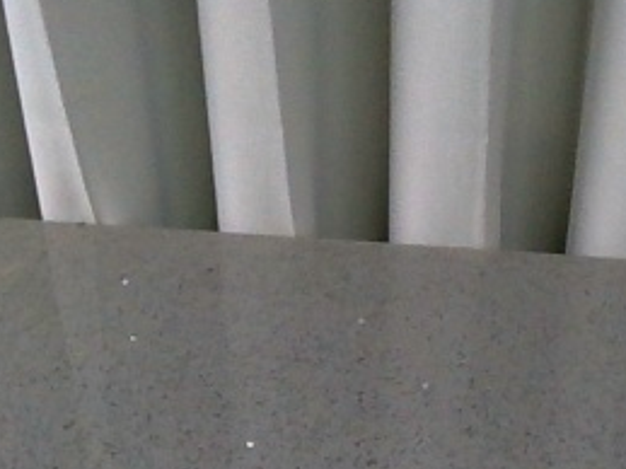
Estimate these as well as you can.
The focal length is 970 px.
Operator: Camera-to-point at [549, 129] range? Tell me briefly.
Robot: Approximately 67.9cm.
Operator: How far does the camera sit from the point at [455, 455]? Tell me briefly.
Robot: Maybe 48.0cm.
Operator: What depth would a depth sensor at the camera report for the point at [134, 450]? Tell me briefly.
Robot: Approximately 49.2cm.
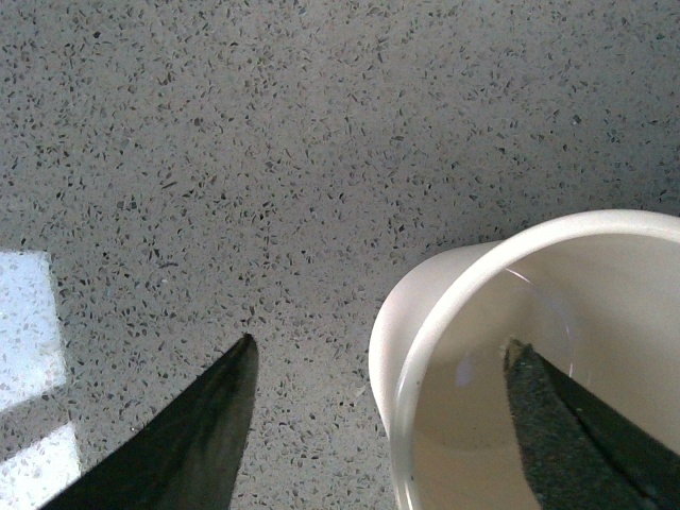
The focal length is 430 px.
Operator: Camera-to-point at [544, 488] range? Tell me briefly.
Robot: Approximately 8.3cm.
Operator: How far does the camera sit from the point at [333, 463]? Tell me briefly.
Robot: Maybe 16.0cm.
Operator: What depth would a depth sensor at the camera report for the point at [594, 117]? Tell me briefly.
Robot: Approximately 16.9cm.
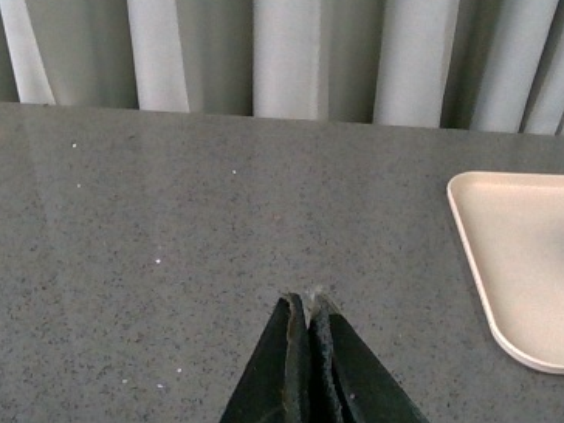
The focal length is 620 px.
Operator: Camera-to-point at [92, 299] range? Tell me briefly.
Robot: Approximately 42.5cm.
Operator: How far does the camera sit from the point at [510, 92]? Tell me briefly.
Robot: Maybe 63.8cm.
Operator: What depth would a depth sensor at the camera report for the point at [443, 182]? Tell me briefly.
Robot: Approximately 57.7cm.
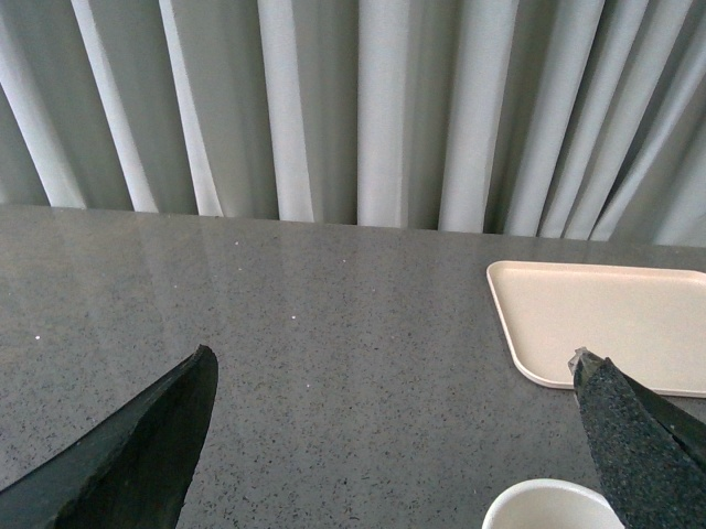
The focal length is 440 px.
Operator: Camera-to-point at [393, 278] range? Tell me briefly.
Robot: Approximately 57.6cm.
Operator: How far does the camera sit from the point at [293, 176]? Tell me briefly.
Robot: Maybe 66.8cm.
Operator: What depth would a depth sensor at the camera report for the point at [120, 345]? Tell me briefly.
Robot: Approximately 45.3cm.
